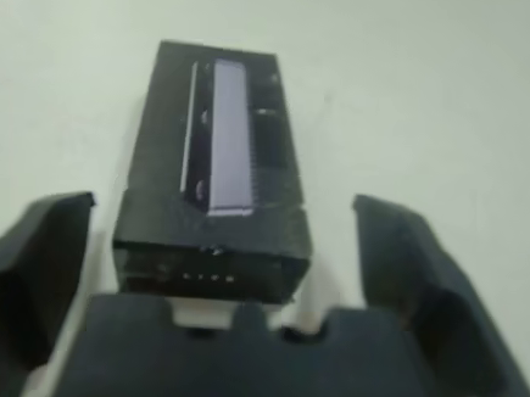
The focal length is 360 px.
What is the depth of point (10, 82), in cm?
17.2
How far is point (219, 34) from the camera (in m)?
0.230
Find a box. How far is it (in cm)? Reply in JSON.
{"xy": [211, 227], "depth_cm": 9.8}
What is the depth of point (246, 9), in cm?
26.1
